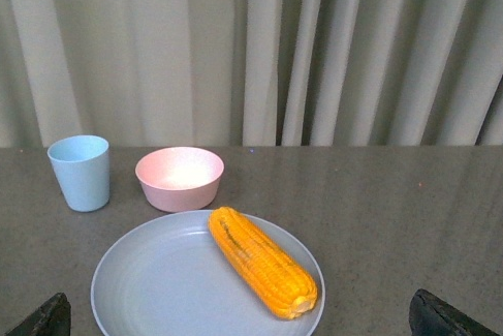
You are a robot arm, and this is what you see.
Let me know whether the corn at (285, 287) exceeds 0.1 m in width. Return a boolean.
False

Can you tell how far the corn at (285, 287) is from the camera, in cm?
Somewhere near 37.1 cm.

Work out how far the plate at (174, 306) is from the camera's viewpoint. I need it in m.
Around 0.404 m.

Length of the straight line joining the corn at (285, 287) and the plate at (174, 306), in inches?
About 4.4 in apart.

